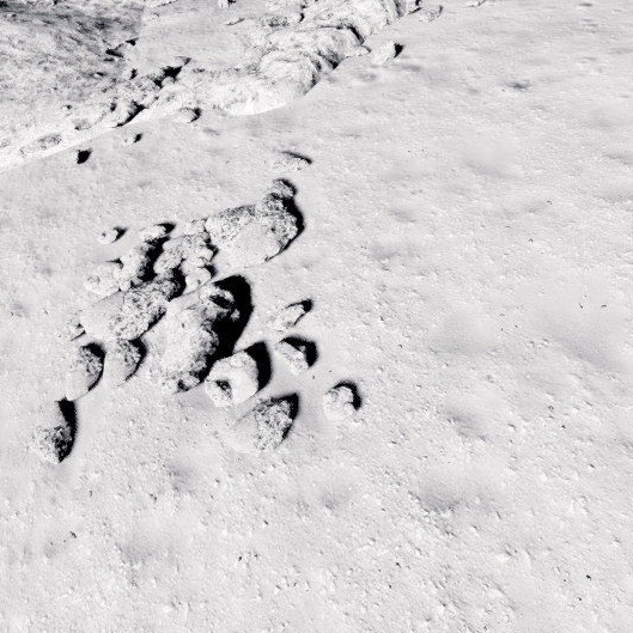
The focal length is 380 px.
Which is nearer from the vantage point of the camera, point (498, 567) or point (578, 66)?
point (498, 567)

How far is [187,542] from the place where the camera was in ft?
16.6

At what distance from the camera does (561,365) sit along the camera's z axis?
553cm

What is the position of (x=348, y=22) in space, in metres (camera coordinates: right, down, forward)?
(1.03, -9.56, 13.23)

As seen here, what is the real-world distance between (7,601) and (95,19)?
946 inches

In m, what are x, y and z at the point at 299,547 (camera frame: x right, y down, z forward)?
(-0.22, 3.01, 4.79)

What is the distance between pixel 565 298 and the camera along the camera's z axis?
611 centimetres

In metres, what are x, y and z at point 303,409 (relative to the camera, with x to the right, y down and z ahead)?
(-0.21, 1.46, 5.84)

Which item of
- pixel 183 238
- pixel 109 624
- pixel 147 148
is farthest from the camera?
pixel 147 148

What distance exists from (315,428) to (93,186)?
31.6 ft

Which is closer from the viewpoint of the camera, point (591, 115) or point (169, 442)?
point (169, 442)

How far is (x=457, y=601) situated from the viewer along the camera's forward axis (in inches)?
166

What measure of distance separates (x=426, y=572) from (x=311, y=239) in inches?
234

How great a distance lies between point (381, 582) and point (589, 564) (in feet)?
7.62

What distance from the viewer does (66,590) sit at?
16.3ft

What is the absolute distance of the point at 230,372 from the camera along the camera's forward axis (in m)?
6.20

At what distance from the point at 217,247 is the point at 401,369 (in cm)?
474

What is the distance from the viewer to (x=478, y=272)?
22.0 ft

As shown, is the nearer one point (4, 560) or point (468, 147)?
point (4, 560)

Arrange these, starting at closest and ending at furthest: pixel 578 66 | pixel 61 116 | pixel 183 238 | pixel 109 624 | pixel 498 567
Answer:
1. pixel 498 567
2. pixel 109 624
3. pixel 183 238
4. pixel 578 66
5. pixel 61 116

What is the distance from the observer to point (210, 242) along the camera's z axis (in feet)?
27.8

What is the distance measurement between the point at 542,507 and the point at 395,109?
9368 millimetres

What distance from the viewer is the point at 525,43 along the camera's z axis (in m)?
10.8
